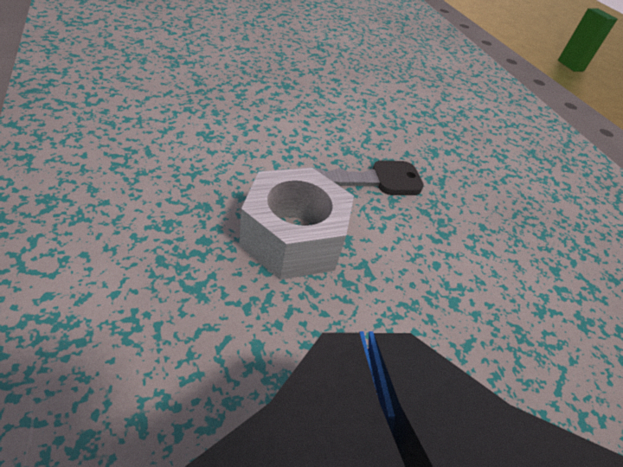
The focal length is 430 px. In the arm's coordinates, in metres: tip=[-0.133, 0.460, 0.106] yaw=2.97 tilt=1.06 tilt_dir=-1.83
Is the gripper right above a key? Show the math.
Key: pixel (382, 177)
Where the gripper would land if lowered straight down: (333, 417)
Offset right in the image ~ 0.022 m
Offset up in the image ~ 0.095 m
Image right, in the arm's axes = (cos(yaw), sin(yaw)) = (cos(2.97), sin(2.97)) = (-0.985, 0.171)
Image up, in the arm's axes = (-sin(yaw), cos(yaw)) = (-0.171, -0.985)
Move = offset right * image right + offset up * image up = 0.022 * (-0.985, 0.171) + 0.095 * (-0.171, -0.985) = (-0.038, -0.090) m
Goal = tip + move = (-0.133, 0.460) + (-0.038, -0.090) = (-0.171, 0.370) m
Length of the move = sqrt((-0.038)**2 + (-0.090)**2) = 0.098 m
Lined up (within 0.02 m)? 0.098 >= 0.02, so no
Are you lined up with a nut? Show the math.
Nut: pixel (289, 240)
Where the gripper would land if lowered straight down: (333, 417)
Offset right in the image ~ -0.014 m
Offset up in the image ~ 0.042 m
Image right, in the arm's axes = (cos(yaw), sin(yaw)) = (cos(2.97), sin(2.97)) = (-0.985, 0.171)
Image up, in the arm's axes = (-sin(yaw), cos(yaw)) = (-0.171, -0.985)
Move = offset right * image right + offset up * image up = -0.014 * (-0.985, 0.171) + 0.042 * (-0.171, -0.985) = (0.007, -0.044) m
Goal = tip + move = (-0.133, 0.460) + (0.007, -0.044) = (-0.126, 0.416) m
Length of the move = sqrt(0.007**2 + (-0.044)**2) = 0.045 m
Lined up (within 0.02 m)? 0.045 >= 0.02, so no
